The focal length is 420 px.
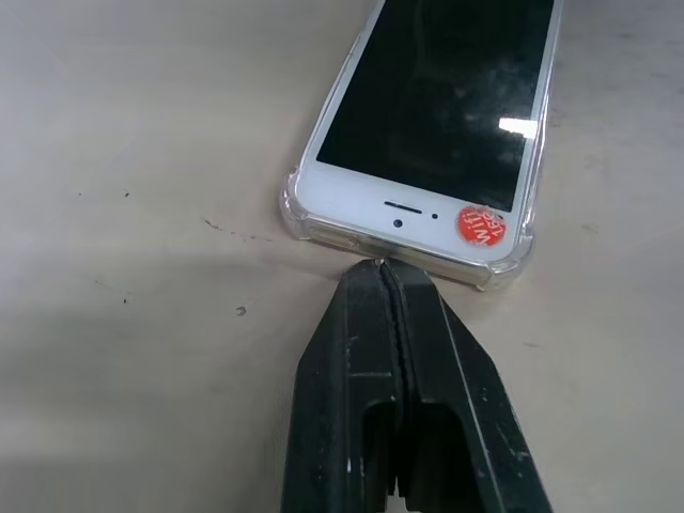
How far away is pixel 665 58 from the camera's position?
13.2 centimetres

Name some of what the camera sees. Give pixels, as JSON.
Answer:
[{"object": "clear case", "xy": [495, 274]}]

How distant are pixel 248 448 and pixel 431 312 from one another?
0.047 m

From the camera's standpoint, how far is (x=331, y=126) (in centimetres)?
11.2

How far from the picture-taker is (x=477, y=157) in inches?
4.24

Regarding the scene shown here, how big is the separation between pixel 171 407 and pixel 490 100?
110 mm

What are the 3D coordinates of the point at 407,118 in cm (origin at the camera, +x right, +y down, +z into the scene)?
(1.8, -3.7, 11.3)

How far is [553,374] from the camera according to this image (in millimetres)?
93

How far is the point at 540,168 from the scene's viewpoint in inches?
4.33

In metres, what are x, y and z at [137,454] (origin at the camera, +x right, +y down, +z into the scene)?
(-0.042, 0.041, 0.085)

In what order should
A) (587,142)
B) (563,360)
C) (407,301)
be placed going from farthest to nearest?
(587,142) > (563,360) > (407,301)

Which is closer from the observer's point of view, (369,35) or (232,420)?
(232,420)

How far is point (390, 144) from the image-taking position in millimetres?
110

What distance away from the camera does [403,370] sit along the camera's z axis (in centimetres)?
6.1

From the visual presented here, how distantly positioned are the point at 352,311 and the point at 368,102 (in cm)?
6.8

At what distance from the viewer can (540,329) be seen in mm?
98

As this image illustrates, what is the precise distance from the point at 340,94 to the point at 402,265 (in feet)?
0.177
